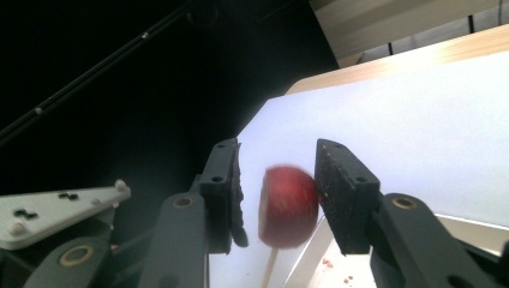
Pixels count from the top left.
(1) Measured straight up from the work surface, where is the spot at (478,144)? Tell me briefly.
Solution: Relative to the work surface, the height of the spot at (478,144) is 0.0 centimeters.
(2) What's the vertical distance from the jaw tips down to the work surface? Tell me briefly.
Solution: To bring its tips level with the work surface, the hand must descend 14.3 centimeters.
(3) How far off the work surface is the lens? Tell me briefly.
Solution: The lens's height over the work surface is 19.8 centimeters.
